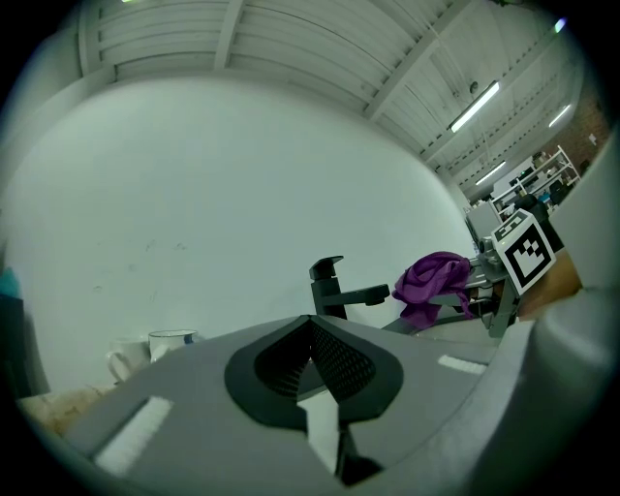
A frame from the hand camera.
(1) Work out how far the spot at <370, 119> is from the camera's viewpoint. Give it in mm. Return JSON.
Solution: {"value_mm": 1710}
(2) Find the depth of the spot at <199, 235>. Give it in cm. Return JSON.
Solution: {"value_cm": 25.7}
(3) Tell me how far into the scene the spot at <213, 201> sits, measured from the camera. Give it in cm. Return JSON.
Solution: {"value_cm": 29.8}
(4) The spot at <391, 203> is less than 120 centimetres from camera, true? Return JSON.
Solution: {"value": true}
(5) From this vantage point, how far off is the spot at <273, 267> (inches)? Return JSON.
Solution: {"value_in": 11.8}
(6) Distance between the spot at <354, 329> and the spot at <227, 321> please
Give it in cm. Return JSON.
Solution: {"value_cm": 23.7}
